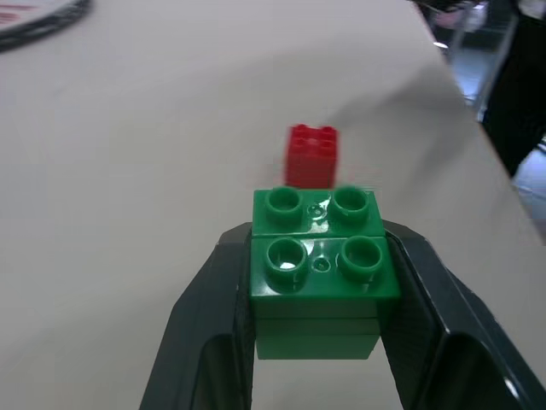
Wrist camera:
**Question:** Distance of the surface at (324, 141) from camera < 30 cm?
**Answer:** yes

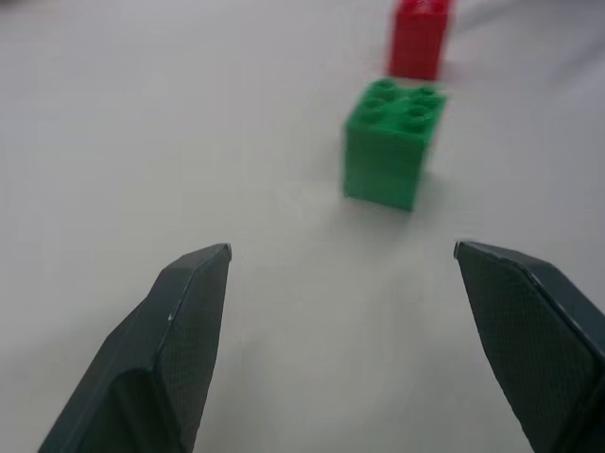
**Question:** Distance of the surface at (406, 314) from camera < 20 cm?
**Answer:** yes

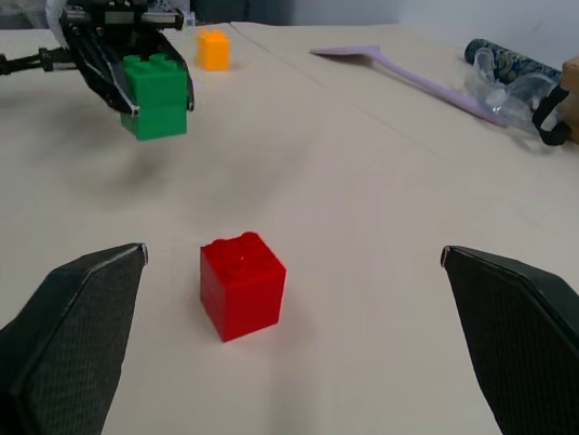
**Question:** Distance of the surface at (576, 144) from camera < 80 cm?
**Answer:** yes

